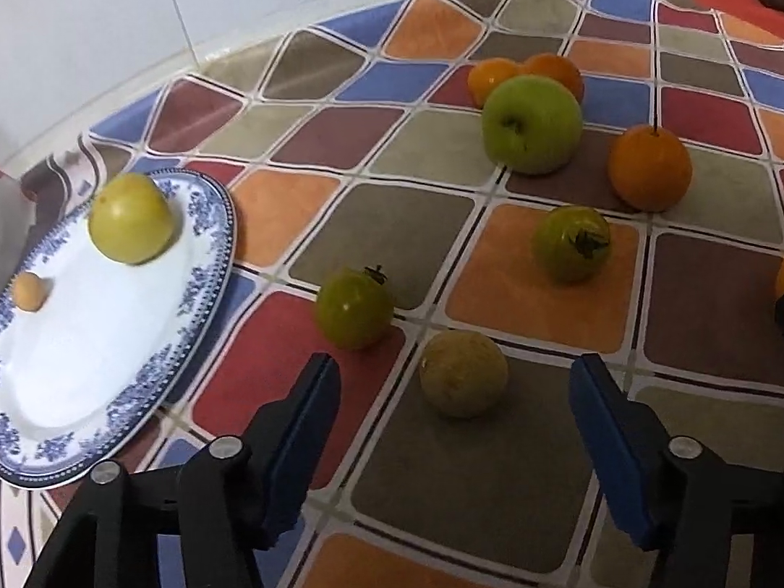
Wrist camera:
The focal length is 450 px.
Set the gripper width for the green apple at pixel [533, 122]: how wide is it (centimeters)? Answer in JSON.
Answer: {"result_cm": 4.8}
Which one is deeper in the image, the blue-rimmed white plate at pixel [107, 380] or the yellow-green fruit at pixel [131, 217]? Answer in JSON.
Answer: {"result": "yellow-green fruit"}
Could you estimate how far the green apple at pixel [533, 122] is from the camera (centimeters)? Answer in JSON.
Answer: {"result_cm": 19.3}
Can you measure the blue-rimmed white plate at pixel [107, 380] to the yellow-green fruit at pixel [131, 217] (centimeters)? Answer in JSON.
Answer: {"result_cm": 8.3}
